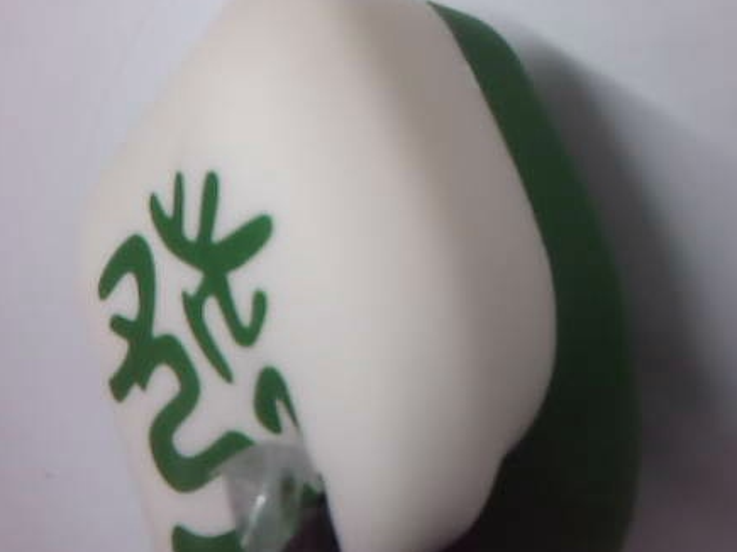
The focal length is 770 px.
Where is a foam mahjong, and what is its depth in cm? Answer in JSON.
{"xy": [370, 319], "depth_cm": 9.4}
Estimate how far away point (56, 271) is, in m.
0.240
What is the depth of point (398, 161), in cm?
10.1
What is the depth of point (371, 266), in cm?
9.6
